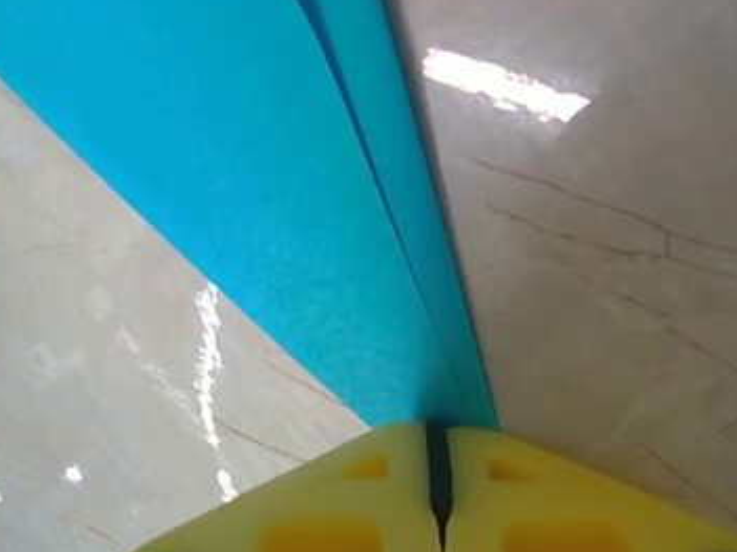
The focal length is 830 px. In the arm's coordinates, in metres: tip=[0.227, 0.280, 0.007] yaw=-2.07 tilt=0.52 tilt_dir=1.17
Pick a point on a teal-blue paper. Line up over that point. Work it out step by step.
Teal-blue paper: at (221, 72)
Spot straight below the gripper: (452, 462)
Offset right in the image ~ -0.024 m
Offset up in the image ~ 0.045 m
Image right, in the arm's axes = (cos(yaw), sin(yaw)) = (cos(-2.07), sin(-2.07)) = (-0.479, -0.878)
Image up, in the arm's axes = (-sin(yaw), cos(yaw)) = (0.878, -0.479)
Move = offset right * image right + offset up * image up = -0.024 * (-0.479, -0.878) + 0.045 * (0.878, -0.479) = (0.051, 0.000) m
New position = tip + move = (0.227, 0.280) + (0.051, 0.000) = (0.278, 0.280) m
Distance to move = sqrt(0.051**2 + 0.000**2) = 0.051 m
Lined up before moving (within 0.02 m)? 0.051 >= 0.02, so no
